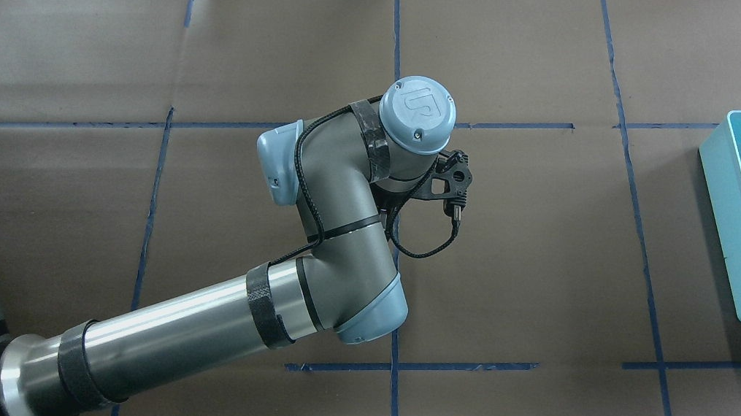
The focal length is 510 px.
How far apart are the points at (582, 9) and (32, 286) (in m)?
1.065
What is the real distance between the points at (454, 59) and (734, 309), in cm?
61.8
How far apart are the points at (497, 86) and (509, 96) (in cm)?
3.0
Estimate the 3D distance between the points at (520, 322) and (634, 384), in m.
0.184
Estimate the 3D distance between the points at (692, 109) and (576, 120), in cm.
21.4
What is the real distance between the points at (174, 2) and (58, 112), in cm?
29.1
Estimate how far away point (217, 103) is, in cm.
90.6
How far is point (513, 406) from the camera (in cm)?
73.8
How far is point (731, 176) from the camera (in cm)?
78.4
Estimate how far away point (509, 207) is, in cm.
84.8
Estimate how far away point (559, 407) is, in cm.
73.8
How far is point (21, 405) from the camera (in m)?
0.436
